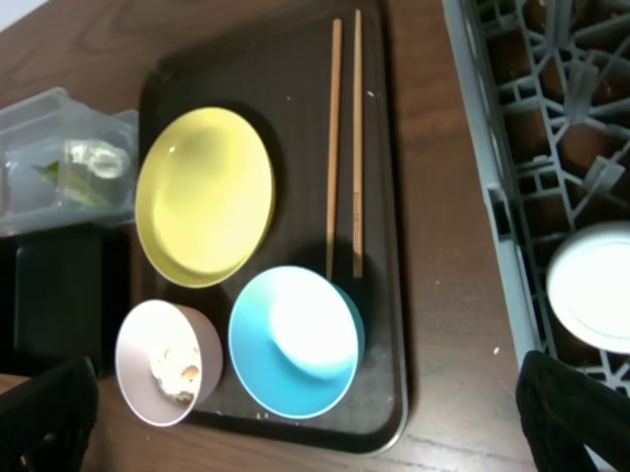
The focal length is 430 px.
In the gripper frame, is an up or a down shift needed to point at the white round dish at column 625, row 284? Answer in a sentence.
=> Shift down.
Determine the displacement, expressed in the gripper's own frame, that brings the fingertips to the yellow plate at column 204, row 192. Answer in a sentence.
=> It's 10.3 cm left, 7.7 cm down and 36.0 cm forward.
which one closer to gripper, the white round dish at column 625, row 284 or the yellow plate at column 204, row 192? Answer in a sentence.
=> It's the white round dish.
